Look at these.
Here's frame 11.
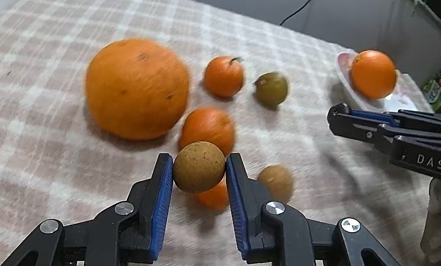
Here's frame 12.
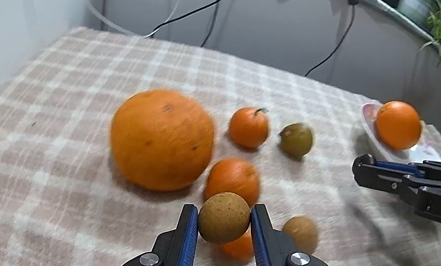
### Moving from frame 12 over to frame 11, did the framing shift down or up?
Down

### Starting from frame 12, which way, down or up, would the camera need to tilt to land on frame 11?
Down

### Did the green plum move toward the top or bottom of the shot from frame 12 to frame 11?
Top

